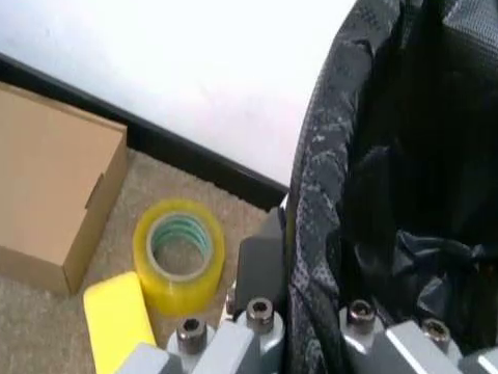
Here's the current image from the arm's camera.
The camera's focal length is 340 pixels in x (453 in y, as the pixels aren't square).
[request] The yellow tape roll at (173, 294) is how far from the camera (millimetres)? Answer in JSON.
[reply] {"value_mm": 425}
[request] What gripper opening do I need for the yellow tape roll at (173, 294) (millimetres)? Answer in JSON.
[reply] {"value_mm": 118}
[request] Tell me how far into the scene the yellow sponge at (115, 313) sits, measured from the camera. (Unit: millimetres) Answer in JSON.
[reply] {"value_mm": 398}
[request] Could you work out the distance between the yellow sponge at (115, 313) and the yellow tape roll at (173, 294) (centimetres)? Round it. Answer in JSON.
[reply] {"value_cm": 7}
